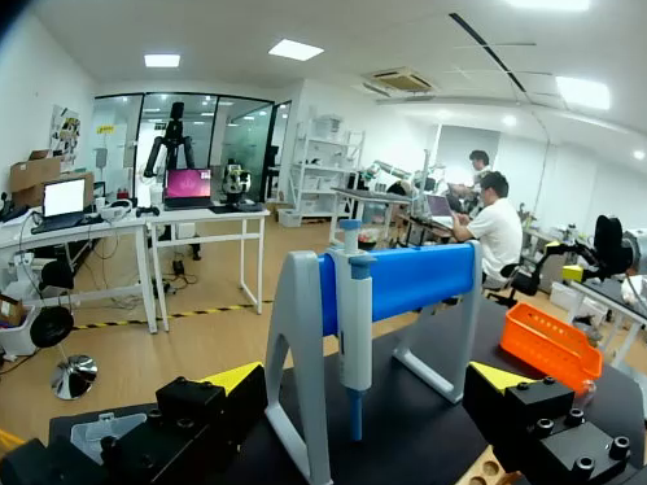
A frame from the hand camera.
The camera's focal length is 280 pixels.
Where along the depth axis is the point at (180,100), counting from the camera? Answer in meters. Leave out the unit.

4.444

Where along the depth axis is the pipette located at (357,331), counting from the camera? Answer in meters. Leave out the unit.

0.210

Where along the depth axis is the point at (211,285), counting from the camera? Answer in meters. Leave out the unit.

2.237

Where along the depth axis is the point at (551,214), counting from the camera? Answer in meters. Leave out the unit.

3.682

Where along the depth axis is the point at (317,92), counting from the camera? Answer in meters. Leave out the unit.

4.497

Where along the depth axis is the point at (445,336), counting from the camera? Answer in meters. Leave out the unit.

0.577

